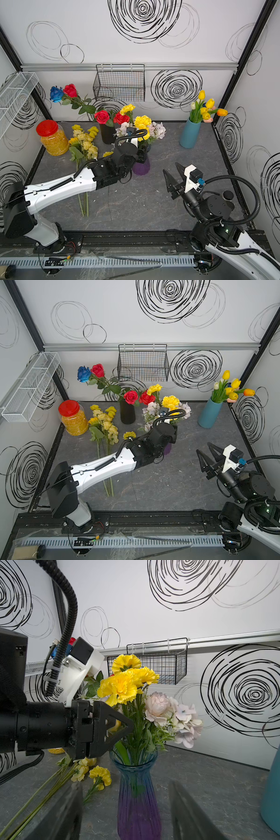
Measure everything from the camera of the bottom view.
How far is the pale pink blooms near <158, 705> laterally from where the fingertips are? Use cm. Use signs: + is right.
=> +5.8
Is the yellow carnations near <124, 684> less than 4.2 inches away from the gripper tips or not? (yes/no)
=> No
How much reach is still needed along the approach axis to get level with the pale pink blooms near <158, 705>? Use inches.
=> 7.4
